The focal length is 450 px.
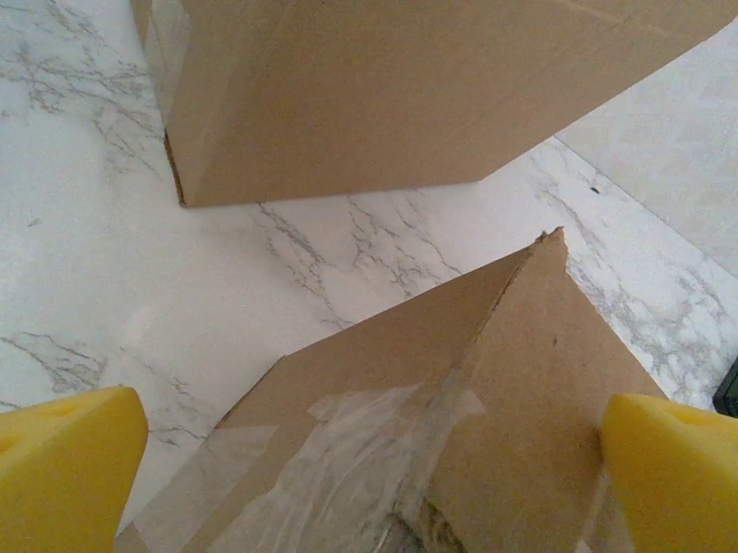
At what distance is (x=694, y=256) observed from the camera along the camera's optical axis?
0.521 metres

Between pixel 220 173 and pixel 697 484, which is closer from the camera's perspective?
pixel 697 484

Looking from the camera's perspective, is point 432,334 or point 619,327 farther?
point 619,327

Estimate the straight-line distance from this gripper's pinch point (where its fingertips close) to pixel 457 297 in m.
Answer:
0.042

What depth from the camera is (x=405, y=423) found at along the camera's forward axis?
8.5cm

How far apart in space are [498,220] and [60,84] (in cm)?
29.3

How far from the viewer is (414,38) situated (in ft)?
0.488

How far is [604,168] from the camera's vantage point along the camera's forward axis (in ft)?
1.516

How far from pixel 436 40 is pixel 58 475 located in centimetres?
15.6

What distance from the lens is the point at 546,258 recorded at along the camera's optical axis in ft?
0.379

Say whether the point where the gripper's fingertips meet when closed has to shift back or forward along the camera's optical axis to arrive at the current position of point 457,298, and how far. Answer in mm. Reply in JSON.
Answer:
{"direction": "forward", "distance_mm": 25}

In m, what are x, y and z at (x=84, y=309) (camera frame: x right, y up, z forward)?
(-0.123, -0.015, 0.194)

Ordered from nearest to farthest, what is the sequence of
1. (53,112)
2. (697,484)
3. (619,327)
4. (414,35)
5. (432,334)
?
1. (697,484)
2. (432,334)
3. (414,35)
4. (53,112)
5. (619,327)

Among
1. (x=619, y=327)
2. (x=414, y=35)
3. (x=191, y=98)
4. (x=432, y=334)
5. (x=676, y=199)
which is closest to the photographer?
(x=432, y=334)

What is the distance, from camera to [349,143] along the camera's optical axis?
0.696ft

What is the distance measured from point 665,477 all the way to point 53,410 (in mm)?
107

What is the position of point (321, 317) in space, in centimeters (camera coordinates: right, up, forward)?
(-2.6, -2.4, 25.2)

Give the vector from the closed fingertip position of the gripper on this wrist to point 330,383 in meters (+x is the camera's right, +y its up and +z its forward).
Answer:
(-0.012, -0.003, 0.042)

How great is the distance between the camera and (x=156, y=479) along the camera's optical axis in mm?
189

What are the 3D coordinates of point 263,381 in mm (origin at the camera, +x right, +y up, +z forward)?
(-49, -51, 213)

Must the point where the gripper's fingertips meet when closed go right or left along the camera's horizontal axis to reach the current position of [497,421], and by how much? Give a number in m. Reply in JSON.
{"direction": "right", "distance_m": 0.024}

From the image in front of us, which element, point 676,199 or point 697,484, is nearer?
point 697,484

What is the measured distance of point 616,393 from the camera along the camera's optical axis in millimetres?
112

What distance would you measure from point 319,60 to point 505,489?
5.18 inches

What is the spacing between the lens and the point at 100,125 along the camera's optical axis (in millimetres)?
222

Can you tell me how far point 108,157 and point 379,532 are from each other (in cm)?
22.2

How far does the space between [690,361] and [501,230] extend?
0.262 m
